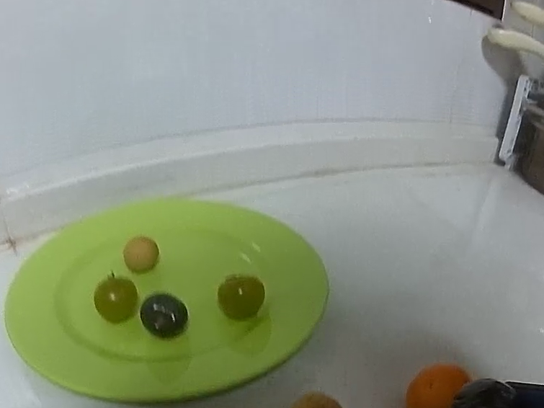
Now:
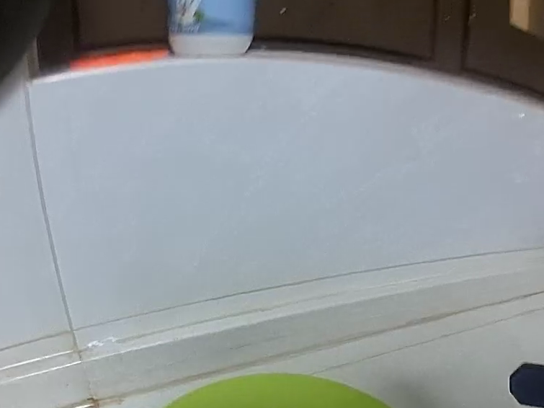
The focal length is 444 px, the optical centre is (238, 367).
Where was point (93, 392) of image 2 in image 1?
[10, 233]
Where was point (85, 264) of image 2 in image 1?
[3, 121]
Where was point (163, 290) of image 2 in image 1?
[69, 140]
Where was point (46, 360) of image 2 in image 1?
out of view
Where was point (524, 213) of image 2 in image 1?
[418, 86]
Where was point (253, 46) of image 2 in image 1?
out of view
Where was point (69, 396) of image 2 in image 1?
out of view
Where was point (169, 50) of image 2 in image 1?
out of view
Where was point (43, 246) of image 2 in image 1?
out of view
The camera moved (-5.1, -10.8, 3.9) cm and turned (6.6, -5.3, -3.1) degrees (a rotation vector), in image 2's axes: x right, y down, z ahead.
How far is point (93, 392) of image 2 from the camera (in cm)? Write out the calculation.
In image 1: (10, 233)
Lens distortion: too large to triangulate
Estimated depth ≈ 34.3 cm
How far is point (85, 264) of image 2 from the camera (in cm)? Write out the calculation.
In image 1: (3, 121)
Lens distortion: too large to triangulate
Estimated depth ≈ 29.2 cm
